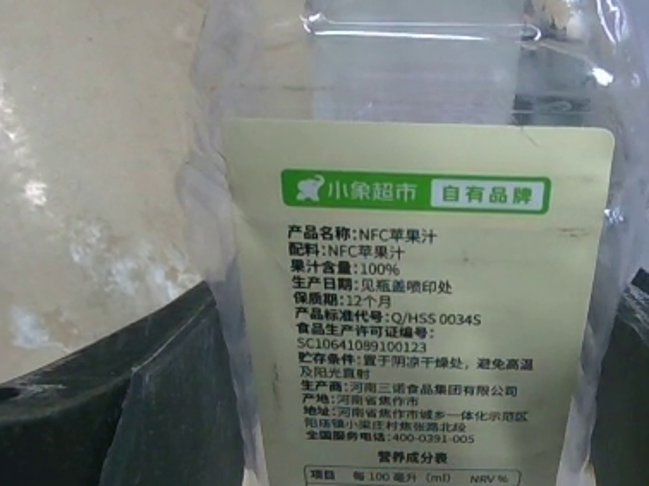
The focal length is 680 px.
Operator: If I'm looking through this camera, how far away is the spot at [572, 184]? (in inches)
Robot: Roughly 3.4in from the viewpoint.
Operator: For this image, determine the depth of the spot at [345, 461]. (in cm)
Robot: Close to 11.9cm.
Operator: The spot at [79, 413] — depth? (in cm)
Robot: Maybe 7.4cm.
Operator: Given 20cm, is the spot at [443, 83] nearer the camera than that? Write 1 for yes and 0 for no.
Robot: 1
